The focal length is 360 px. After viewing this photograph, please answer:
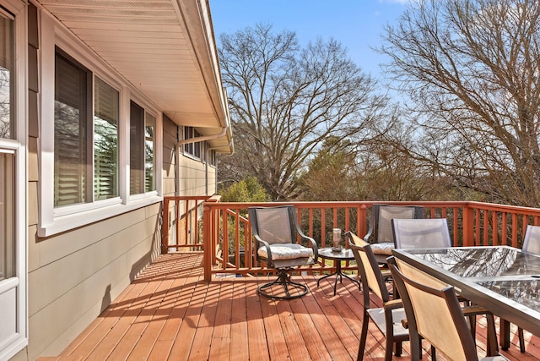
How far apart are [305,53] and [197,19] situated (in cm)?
1440

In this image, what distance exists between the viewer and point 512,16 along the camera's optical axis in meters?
6.21

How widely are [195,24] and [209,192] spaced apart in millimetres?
10134

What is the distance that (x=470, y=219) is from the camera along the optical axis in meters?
4.82

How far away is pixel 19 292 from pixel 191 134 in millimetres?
6335

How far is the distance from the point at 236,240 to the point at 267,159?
1112 centimetres

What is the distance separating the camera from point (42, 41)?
7.66 feet

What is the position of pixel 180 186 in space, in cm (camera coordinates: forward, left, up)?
(705, 177, -12)

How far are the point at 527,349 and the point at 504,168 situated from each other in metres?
5.03

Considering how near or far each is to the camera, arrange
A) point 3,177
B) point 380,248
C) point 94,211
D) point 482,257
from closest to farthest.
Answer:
point 3,177 < point 482,257 < point 94,211 < point 380,248

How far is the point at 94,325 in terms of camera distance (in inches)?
121

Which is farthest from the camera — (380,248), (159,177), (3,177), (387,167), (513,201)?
(387,167)

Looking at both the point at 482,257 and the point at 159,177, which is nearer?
the point at 482,257

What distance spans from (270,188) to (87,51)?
13587mm

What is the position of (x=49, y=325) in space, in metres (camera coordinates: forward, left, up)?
(2.45, 1.52, -1.00)

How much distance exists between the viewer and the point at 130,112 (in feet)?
13.8

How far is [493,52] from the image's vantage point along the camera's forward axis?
644 cm

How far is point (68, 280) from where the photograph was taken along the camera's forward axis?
270 centimetres

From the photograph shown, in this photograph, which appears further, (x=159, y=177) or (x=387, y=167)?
(x=387, y=167)

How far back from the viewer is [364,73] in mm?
15422

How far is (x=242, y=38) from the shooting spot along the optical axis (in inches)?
608

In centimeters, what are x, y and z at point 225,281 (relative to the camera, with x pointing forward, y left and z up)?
(433, 54, -122)

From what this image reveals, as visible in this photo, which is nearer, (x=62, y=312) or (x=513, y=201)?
(x=62, y=312)
